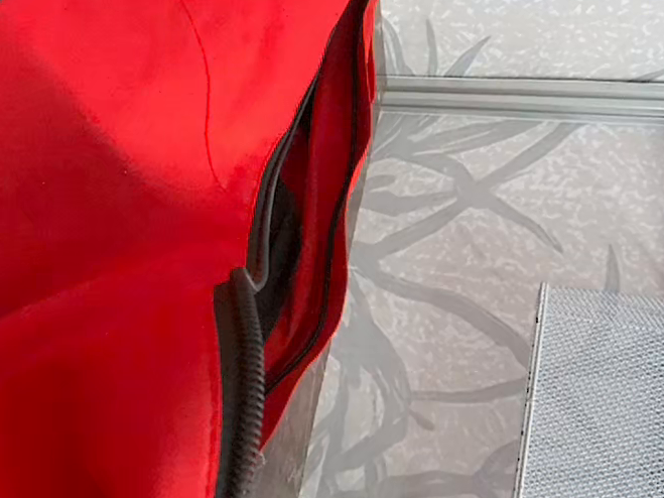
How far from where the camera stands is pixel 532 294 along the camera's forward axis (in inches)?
34.64

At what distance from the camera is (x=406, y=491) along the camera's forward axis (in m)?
0.81

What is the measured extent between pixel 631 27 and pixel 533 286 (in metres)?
0.28

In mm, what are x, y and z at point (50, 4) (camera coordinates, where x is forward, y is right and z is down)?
(173, -75, -62)

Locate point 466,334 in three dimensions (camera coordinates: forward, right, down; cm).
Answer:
(87.0, 14.6, 9.6)

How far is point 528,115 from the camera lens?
0.96 metres

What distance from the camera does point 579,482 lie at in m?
0.80

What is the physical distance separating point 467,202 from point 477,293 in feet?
0.37

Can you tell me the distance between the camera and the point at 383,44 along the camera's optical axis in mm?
914

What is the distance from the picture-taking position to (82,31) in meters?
0.19

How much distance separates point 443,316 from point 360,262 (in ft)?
0.39

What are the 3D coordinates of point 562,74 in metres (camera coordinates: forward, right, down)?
(0.935, 0.258, -0.193)

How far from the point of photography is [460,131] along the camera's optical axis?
0.97 m

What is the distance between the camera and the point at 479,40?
89.9 cm

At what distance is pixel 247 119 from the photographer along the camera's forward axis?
30.9cm
